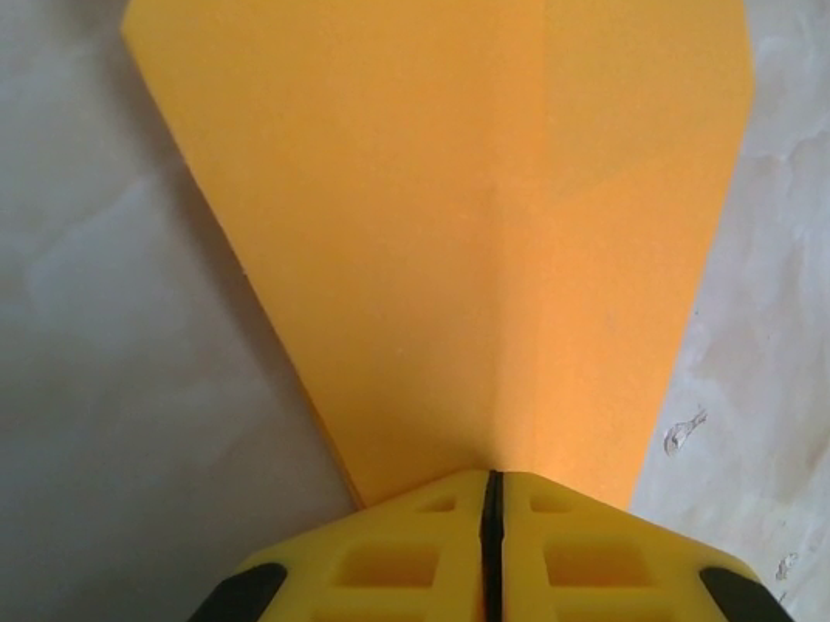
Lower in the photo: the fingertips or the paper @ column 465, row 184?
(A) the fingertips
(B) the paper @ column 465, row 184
(A) the fingertips
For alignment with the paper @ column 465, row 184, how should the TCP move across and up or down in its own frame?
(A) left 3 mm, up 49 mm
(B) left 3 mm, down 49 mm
(A) left 3 mm, up 49 mm
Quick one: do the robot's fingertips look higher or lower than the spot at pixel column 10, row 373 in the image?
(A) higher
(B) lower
(B) lower
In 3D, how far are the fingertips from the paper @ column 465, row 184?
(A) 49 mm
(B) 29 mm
(A) 49 mm
